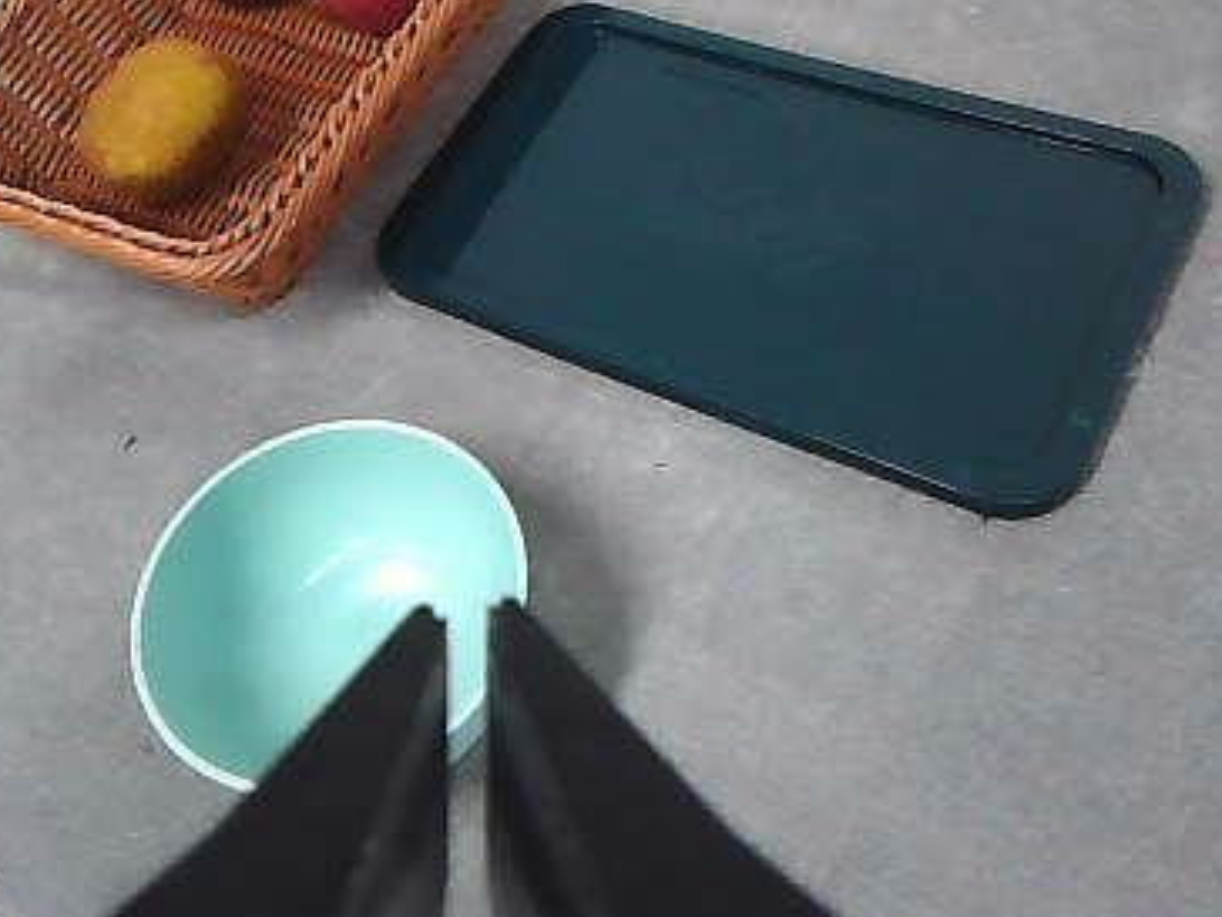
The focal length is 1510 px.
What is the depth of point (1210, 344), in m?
0.491
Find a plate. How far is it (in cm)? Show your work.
Pixel: (800, 246)
Opposite edges: (468, 108), (1141, 352)
Size in the image = sqrt((1141 - 468)**2 + (352 - 108)**2) = 716 px
Real size ~ 27.1 cm
Depth = focal length * real size / size in the image = 1510 * 27.1 / 716 = 57.2 cm
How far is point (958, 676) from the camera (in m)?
0.443
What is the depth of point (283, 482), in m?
0.472
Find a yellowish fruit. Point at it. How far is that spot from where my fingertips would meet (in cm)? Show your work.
Where the fingertips would meet: at (472, 654), depth ~ 12.3 cm
Yellowish fruit: at (169, 109), depth ~ 60.8 cm
Ahead = object depth - fingertip depth = 60.8 - 12.3 = 48.5 cm
Right of the fingertips ~ -11.8 cm
Down from the fingertips ~ -10.3 cm
Total distance = sqrt(ahead**2 + right**2 + down**2) = sqrt(48.5**2 + (-11.8)**2 + (-10.3)**2) = 51.0 cm
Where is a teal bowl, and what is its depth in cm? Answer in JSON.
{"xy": [337, 579], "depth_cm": 48.6}
